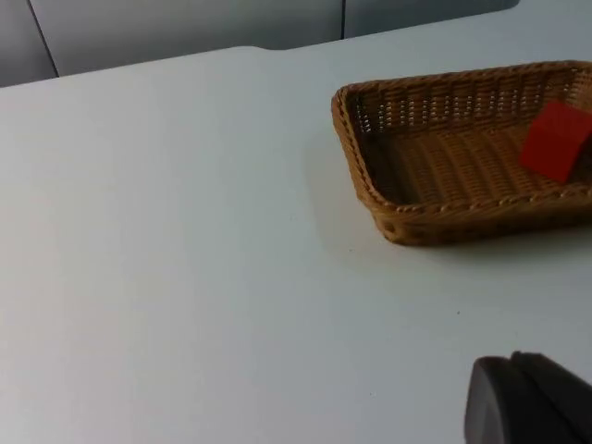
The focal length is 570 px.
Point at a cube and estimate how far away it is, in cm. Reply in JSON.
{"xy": [555, 141], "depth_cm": 54.0}
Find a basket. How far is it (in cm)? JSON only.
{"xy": [444, 157], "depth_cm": 59.0}
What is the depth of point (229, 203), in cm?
56.4
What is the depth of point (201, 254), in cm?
51.9
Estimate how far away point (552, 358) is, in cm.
43.2
